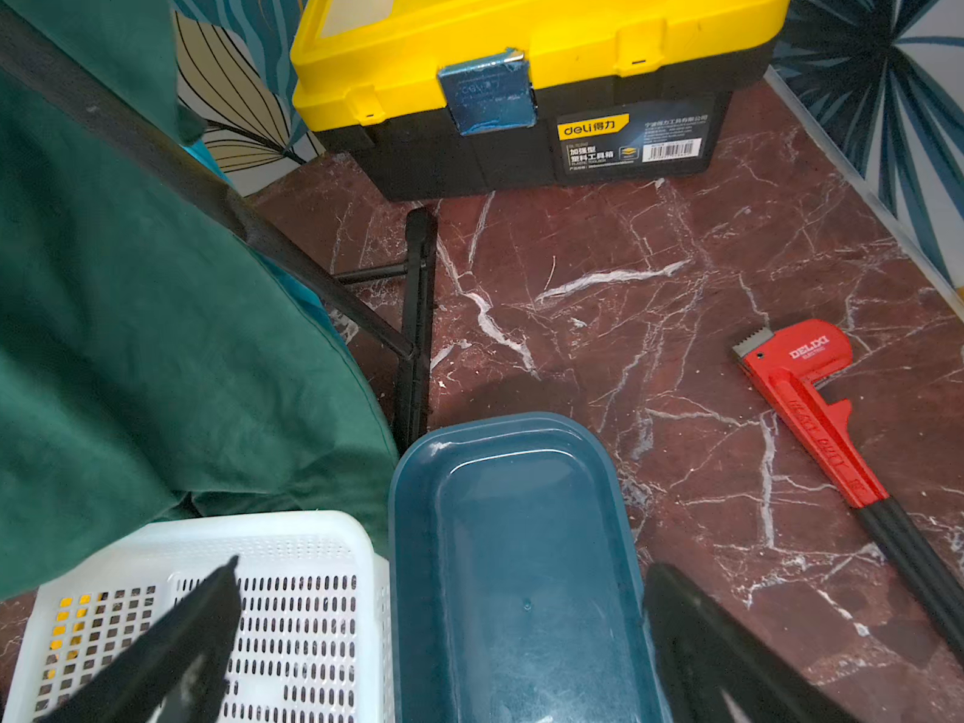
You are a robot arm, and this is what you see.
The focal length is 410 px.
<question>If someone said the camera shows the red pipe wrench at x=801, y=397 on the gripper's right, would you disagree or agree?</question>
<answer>agree</answer>
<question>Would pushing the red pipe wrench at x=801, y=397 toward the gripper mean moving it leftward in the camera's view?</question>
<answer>yes</answer>
